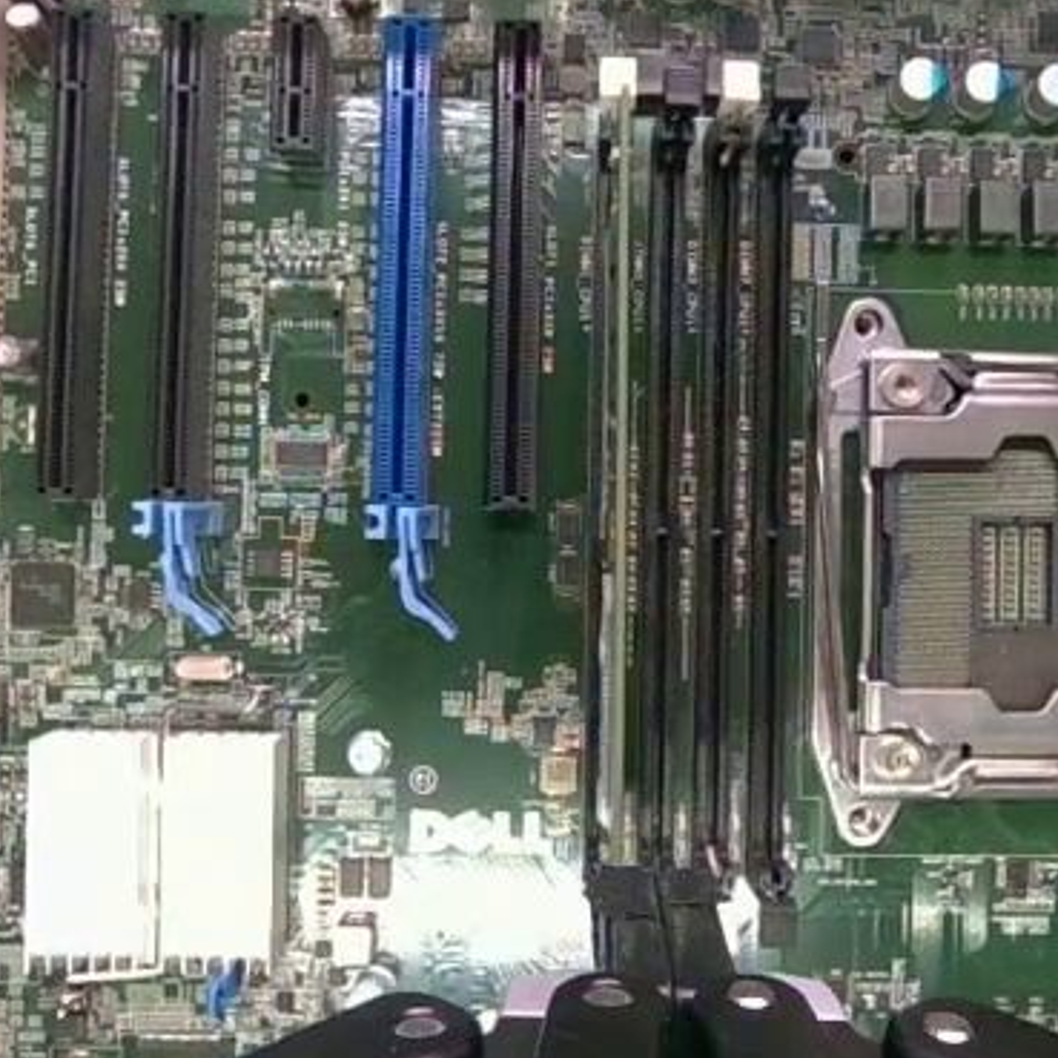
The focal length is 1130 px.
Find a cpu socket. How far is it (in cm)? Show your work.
Position in the image: (1019, 615)
Endpoints: (1024, 794), (1029, 355)
Span in the image = √((1029 - 1024)² + (794 - 355)²) = 439 px
True span ≈ 8.2 cm
Distance = focal length · true span / span in the image = 1130 · 8.2 / 439 = 21.1 cm
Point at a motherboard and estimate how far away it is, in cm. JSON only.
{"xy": [738, 342], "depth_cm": 21.4}
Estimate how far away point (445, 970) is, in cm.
21.0
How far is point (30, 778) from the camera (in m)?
0.198
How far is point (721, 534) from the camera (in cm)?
21.3
